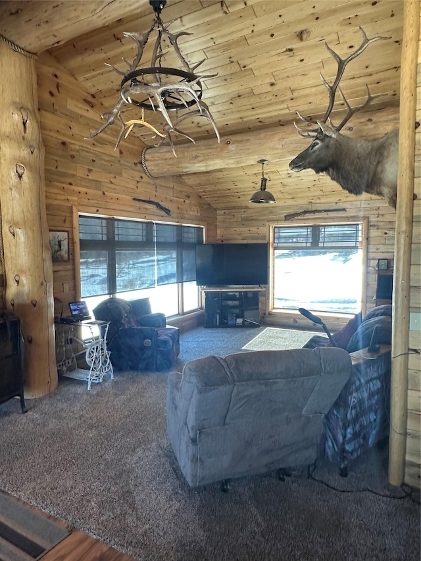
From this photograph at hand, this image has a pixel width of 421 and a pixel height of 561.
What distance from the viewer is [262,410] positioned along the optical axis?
212 centimetres

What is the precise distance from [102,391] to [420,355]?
313 cm

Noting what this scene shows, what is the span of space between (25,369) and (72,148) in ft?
8.80

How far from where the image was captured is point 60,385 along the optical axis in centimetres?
408

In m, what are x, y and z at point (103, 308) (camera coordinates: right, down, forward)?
(-1.35, 0.36, 4.47)

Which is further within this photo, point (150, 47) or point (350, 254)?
point (350, 254)

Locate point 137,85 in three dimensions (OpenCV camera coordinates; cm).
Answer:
(-52, -138, 250)

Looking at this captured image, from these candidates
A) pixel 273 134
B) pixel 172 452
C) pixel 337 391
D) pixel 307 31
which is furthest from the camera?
pixel 273 134

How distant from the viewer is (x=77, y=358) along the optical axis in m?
4.59

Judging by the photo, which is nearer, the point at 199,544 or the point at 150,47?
the point at 199,544

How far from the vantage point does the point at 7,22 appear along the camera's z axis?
3227 millimetres

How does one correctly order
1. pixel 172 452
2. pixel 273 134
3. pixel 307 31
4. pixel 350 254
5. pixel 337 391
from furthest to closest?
pixel 350 254 → pixel 273 134 → pixel 307 31 → pixel 172 452 → pixel 337 391

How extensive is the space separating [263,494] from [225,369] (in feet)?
3.02

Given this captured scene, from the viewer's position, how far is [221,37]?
358cm

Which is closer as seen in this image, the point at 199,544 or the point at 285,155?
the point at 199,544

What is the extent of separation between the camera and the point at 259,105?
4488 mm

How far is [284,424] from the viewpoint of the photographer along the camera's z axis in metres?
2.21

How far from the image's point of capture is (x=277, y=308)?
7.57 metres

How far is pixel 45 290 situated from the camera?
3732mm

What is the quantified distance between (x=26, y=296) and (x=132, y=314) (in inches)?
61.6

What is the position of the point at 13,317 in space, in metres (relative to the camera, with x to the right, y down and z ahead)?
(-1.83, 0.35, 3.28)

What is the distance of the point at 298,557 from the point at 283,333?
4885mm

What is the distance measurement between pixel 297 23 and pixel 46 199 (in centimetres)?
322
